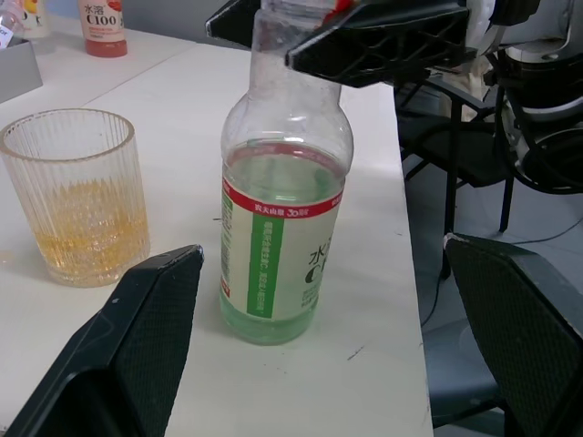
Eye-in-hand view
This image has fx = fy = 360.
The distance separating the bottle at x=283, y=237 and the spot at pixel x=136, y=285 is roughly 10.1cm.
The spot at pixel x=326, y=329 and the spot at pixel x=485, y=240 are 15.4cm apart.
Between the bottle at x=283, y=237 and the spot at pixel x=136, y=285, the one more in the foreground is the spot at pixel x=136, y=285.
